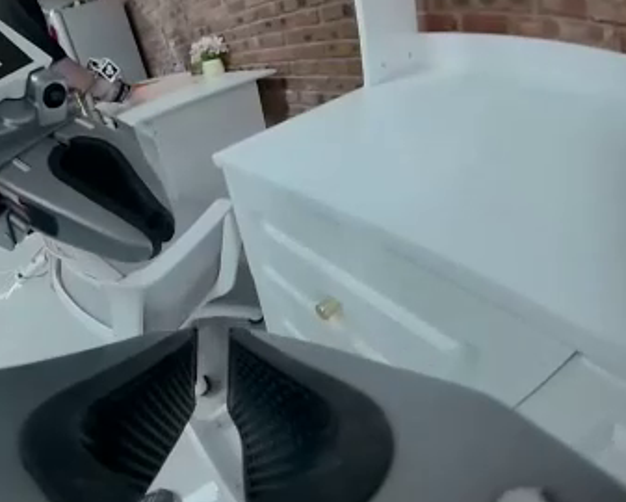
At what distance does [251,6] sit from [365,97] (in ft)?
2.864

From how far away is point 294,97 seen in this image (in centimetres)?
112.7

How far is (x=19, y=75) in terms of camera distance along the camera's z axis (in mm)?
84

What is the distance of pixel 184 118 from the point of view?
0.872 metres

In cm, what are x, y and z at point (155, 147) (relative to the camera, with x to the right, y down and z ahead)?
(-55.7, -36.5, 85.8)

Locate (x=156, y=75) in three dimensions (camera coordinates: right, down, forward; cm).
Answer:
(-119.4, -141.5, 174.1)

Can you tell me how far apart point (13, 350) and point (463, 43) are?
2081 mm

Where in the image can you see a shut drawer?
(407,324)

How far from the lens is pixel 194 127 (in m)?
0.918

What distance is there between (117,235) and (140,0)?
233.0 cm

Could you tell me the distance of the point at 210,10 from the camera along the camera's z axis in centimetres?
102.4

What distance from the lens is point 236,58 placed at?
1.158 metres

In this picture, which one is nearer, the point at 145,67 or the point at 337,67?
the point at 337,67

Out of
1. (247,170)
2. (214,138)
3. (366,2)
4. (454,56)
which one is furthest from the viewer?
(214,138)

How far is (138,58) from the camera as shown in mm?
1599

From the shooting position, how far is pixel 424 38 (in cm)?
62.5

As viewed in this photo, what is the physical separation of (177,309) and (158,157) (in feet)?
1.979

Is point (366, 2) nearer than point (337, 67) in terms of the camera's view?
Yes

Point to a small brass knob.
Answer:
(331, 309)
